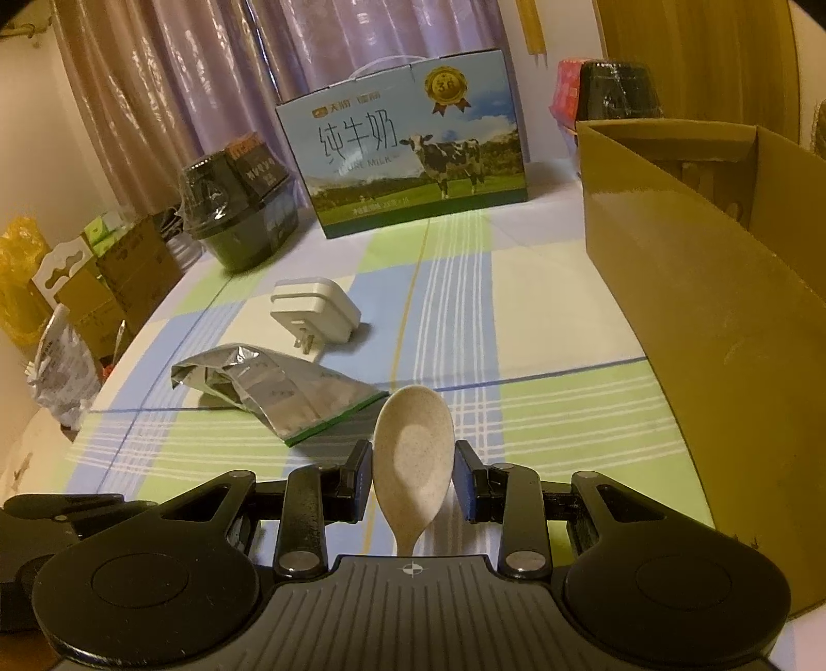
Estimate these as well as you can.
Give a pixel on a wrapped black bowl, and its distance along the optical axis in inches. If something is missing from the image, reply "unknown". (238, 217), 17 inches
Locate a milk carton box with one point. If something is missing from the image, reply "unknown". (407, 144)
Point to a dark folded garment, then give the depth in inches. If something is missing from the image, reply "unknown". unknown
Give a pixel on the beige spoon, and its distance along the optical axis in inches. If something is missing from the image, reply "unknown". (413, 454), 5 inches
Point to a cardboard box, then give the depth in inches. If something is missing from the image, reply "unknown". (696, 309), 6 inches
